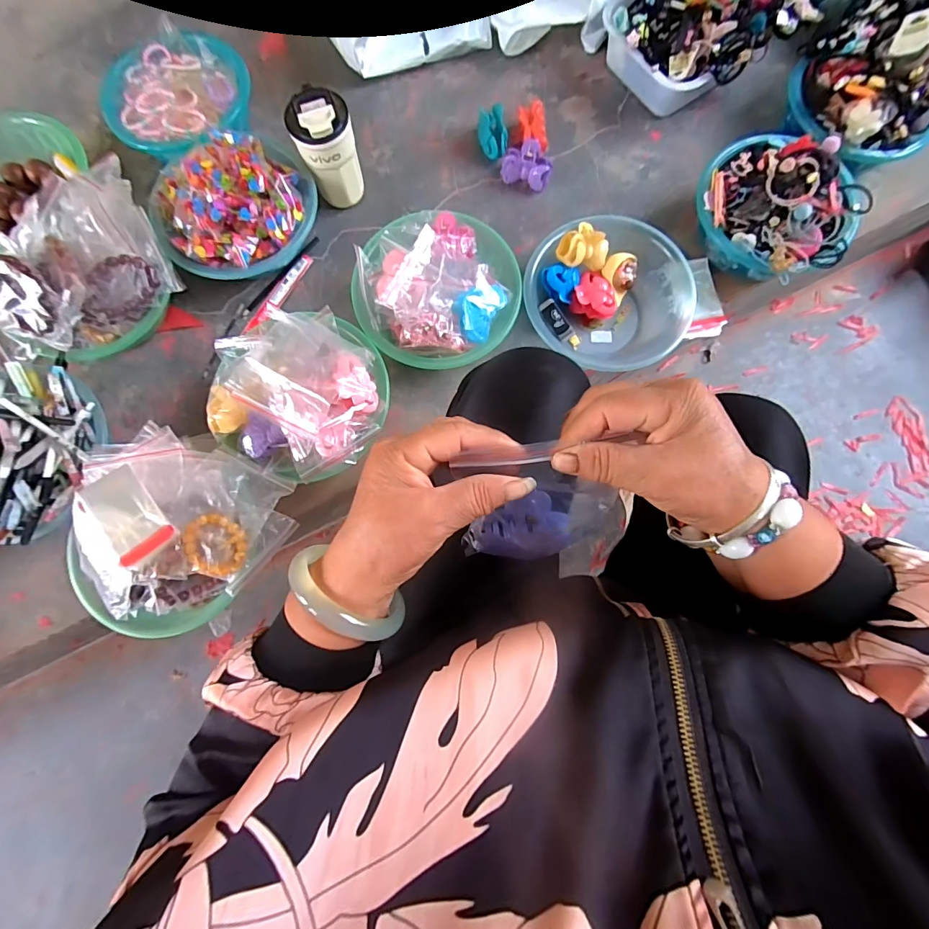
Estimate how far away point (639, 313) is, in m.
0.593
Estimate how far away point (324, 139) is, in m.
0.593
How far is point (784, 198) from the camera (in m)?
0.550
